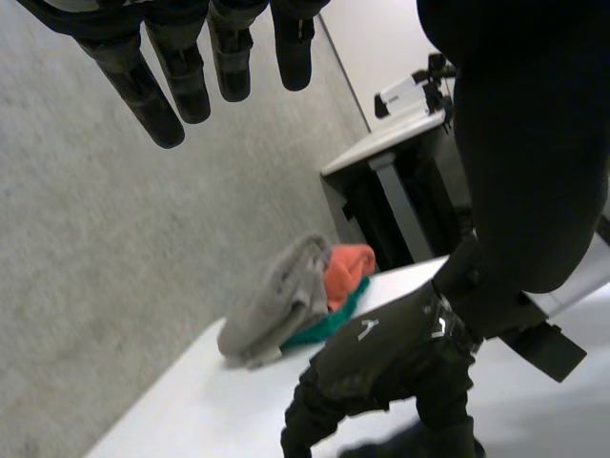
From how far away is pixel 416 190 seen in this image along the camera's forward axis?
139.8cm

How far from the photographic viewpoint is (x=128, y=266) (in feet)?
2.23

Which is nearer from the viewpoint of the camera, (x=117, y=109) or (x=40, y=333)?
(x=40, y=333)

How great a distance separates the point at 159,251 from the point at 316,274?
379mm

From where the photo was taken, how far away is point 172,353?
703 mm

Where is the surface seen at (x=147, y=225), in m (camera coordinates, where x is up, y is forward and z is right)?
(0.013, 0.734, -0.312)

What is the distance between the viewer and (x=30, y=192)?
1.898ft

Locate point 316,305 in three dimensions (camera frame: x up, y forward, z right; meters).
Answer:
(-0.099, 0.505, 0.015)

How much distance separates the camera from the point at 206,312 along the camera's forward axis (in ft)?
2.62

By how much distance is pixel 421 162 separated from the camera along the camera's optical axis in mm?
1373

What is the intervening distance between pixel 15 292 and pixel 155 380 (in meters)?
0.27

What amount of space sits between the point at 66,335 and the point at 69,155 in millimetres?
304

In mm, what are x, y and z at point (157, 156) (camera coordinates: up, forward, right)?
(163, 797, -317)

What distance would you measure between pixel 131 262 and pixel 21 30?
432 millimetres

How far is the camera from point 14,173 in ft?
1.86

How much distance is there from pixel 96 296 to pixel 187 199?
0.29 metres

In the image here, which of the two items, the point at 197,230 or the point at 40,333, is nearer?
the point at 40,333

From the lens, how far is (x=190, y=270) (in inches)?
31.16

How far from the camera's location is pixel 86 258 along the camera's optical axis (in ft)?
2.05

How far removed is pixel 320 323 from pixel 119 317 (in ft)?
1.20

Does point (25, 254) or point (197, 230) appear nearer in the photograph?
point (25, 254)
